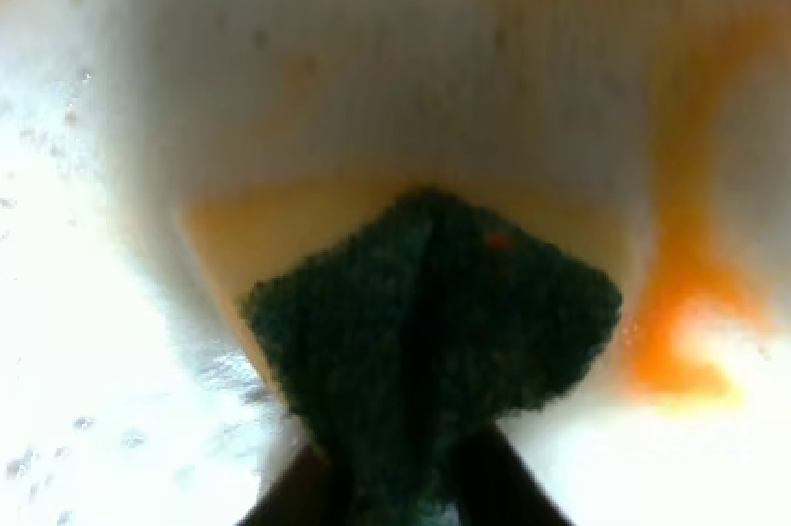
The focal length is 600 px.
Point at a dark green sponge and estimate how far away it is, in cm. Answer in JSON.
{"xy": [436, 325], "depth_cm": 7.6}
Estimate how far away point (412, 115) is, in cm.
7.4
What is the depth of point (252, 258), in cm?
8.1
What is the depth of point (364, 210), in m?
0.079
